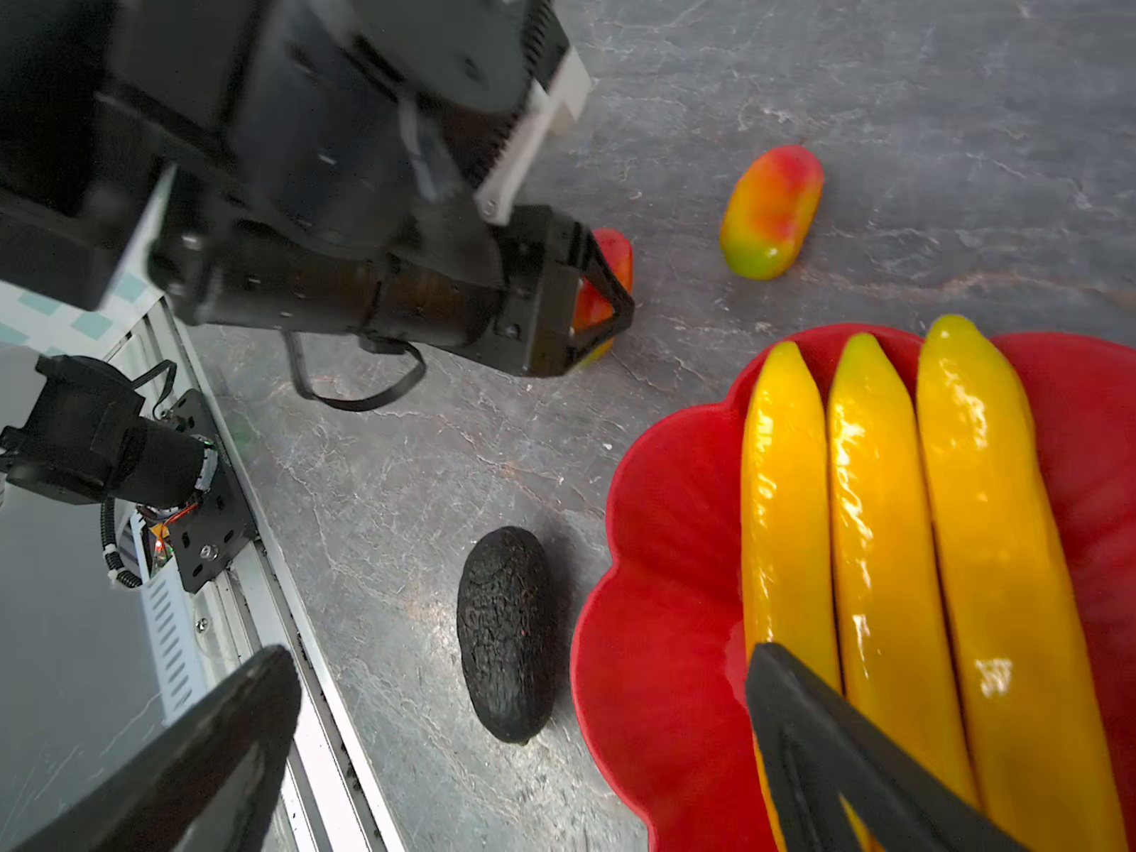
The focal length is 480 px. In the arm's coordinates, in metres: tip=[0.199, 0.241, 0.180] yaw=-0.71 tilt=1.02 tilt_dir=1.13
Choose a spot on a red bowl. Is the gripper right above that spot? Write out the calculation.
Red bowl: pixel (682, 587)
Spot straight below the gripper: (642, 681)
Offset right in the image ≈ 0.021 m
Offset up in the image ≈ 0.037 m
Image right, in the arm's axes = (cos(yaw), sin(yaw)) = (cos(-0.71), sin(-0.71)) = (0.758, -0.652)
Image up, in the arm's axes = (-sin(yaw), cos(yaw)) = (0.652, 0.758)
Move = offset right × image right + offset up × image up = 0.021 × (0.758, -0.652) + 0.037 × (0.652, 0.758) = (0.040, 0.014) m
Target = tip + move = (0.199, 0.241) + (0.040, 0.014) = (0.239, 0.255) m
Length of the move = √(0.040² + 0.014²) = 0.042 m
Lined up (within 0.02 m)? 0.042 ≥ 0.02, so no
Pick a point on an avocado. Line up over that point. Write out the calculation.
Avocado: pixel (507, 601)
Spot straight below the gripper: (642, 681)
Offset right in the image ≈ -0.059 m
Offset up in the image ≈ 0.032 m
Image right, in the arm's axes = (cos(yaw), sin(yaw)) = (cos(-0.71), sin(-0.71)) = (0.758, -0.652)
Image up, in the arm's axes = (-sin(yaw), cos(yaw)) = (0.652, 0.758)
Move = offset right × image right + offset up × image up = -0.059 × (0.758, -0.652) + 0.032 × (0.652, 0.758) = (-0.024, 0.063) m
Target = tip + move = (0.199, 0.241) + (-0.024, 0.063) = (0.175, 0.304) m
Length of the move = √((-0.024)² + 0.063²) = 0.067 m
Lined up already (within 0.02 m)? 0.067 ≥ 0.02, so no
